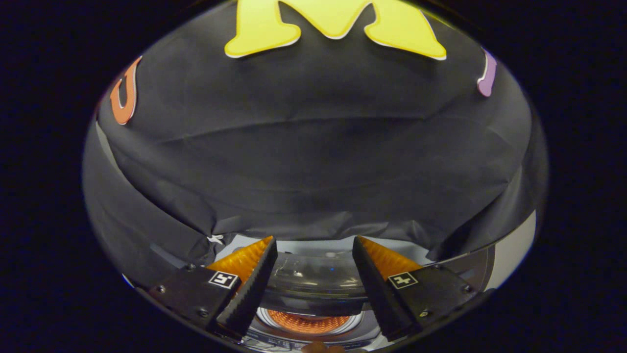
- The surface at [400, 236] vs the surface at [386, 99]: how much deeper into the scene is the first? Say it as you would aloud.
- Sixty-five centimetres
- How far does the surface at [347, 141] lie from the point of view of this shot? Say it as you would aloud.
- Thirty-five centimetres
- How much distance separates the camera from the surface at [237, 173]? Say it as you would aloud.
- Forty-five centimetres
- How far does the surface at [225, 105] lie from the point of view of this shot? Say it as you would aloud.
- Twenty-four centimetres
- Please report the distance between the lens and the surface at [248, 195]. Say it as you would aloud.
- Sixty centimetres
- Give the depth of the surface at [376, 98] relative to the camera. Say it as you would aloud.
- Twenty-four centimetres
